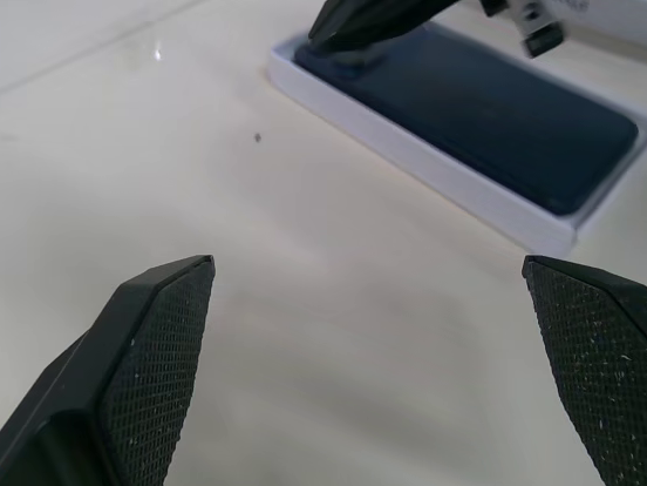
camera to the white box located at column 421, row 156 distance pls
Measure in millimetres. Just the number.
197
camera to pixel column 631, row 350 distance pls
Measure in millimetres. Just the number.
68
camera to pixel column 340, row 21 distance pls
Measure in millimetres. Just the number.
187
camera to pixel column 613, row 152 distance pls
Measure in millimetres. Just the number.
187
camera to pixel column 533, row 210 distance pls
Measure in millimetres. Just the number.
171
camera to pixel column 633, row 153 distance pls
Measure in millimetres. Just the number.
192
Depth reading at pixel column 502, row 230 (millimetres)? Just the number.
186
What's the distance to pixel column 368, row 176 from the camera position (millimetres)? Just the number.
199
